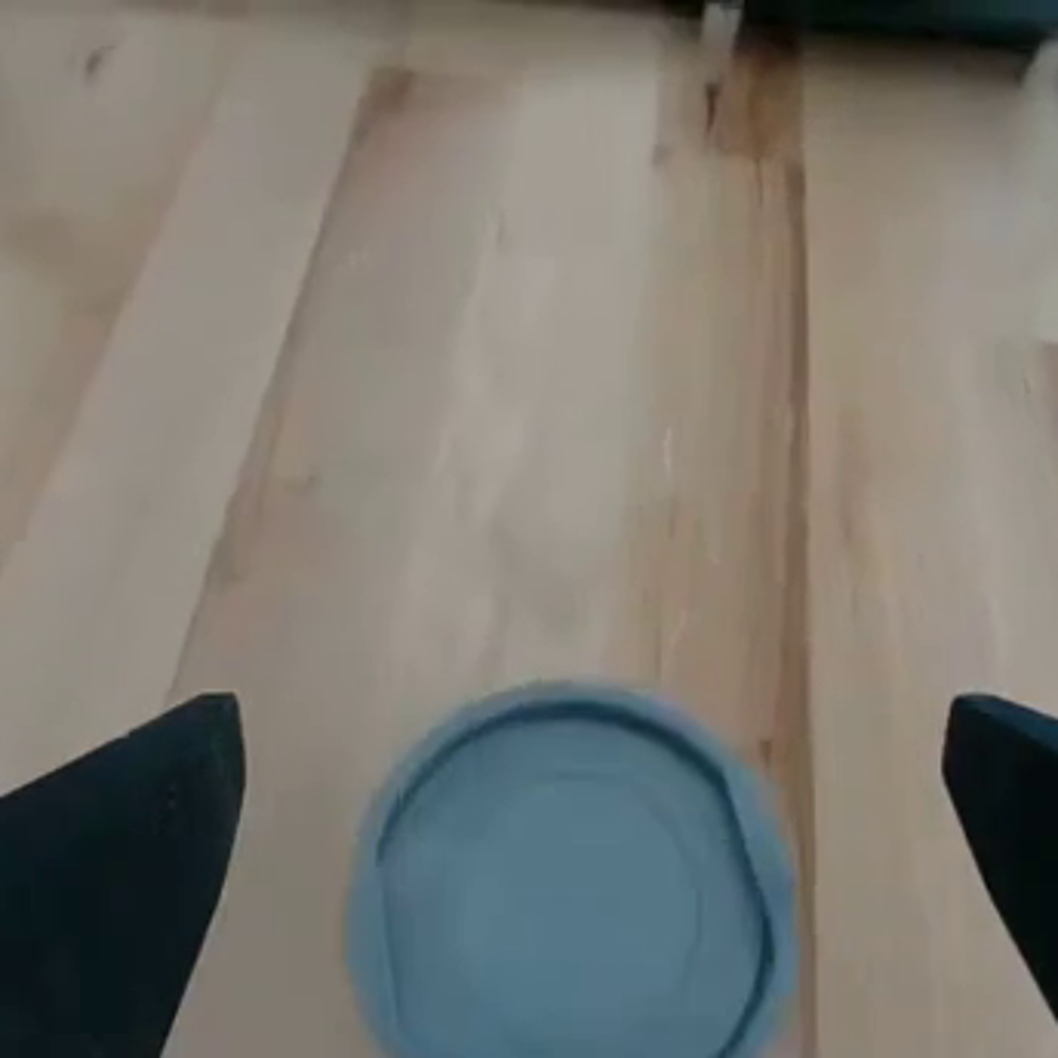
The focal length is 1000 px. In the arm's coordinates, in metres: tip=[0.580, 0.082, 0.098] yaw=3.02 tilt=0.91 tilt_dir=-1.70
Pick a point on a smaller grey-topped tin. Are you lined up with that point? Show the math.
Smaller grey-topped tin: pixel (573, 881)
Where the gripper would land if lowered vertically: (578, 847)
Offset right in the image ≈ -0.001 m
Offset up in the image ≈ -0.004 m
Image right, in the arm's axes = (cos(yaw), sin(yaw)) = (cos(3.02), sin(3.02)) = (-0.993, 0.121)
Image up, in the arm's axes = (-sin(yaw), cos(yaw)) = (-0.121, -0.993)
Move = offset right · image right + offset up · image up = -0.001 · (-0.993, 0.121) + (-0.004) · (-0.121, -0.993) = (0.001, 0.004) m
New position = tip + move = (0.580, 0.082) + (0.001, 0.004) = (0.581, 0.086) m
Length of the move = √(0.001² + 0.004²) = 0.004 m
Lined up (within 0.02 m)? 0.004 < 0.02, so yes
